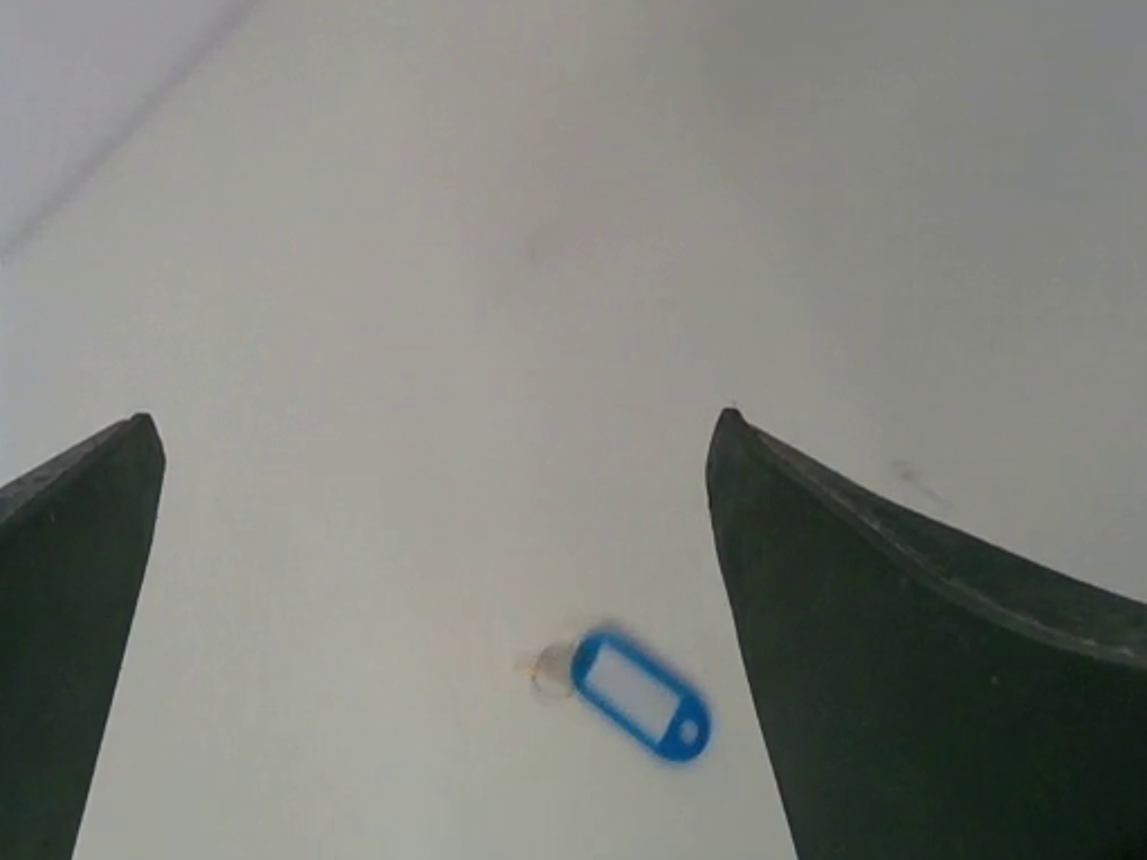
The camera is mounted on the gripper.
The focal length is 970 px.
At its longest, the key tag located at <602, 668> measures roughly 0.058 metres.
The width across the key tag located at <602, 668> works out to 0.024 metres.
